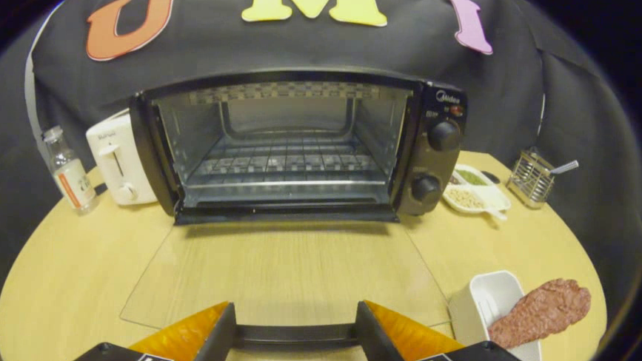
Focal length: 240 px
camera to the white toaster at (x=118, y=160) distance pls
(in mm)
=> approx. 243 mm
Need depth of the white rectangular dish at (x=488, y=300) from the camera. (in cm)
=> approx. 17.2 cm
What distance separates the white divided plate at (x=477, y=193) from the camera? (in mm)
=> approx. 354 mm
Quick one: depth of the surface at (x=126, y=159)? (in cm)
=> approx. 24.8 cm
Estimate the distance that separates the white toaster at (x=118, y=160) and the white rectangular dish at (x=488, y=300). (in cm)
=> approx. 50.3 cm
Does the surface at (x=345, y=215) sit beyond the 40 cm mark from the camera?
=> nope
